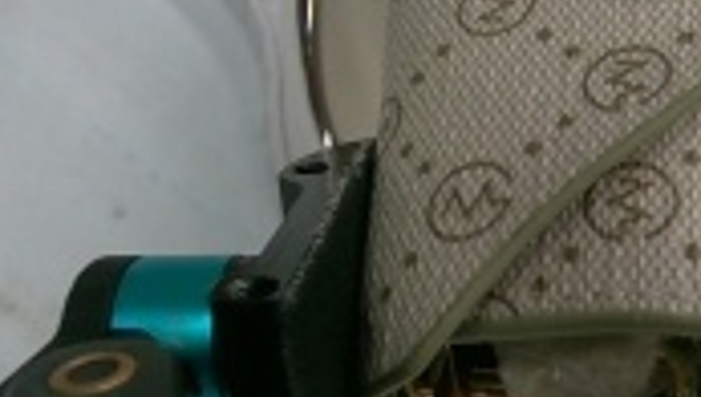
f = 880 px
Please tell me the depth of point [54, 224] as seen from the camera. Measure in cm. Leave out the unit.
20.0
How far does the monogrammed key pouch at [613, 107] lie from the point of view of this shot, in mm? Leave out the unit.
87
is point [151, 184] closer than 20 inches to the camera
Yes
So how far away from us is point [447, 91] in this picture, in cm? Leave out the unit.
9.5
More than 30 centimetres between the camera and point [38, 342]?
No
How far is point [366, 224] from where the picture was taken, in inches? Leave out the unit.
3.8
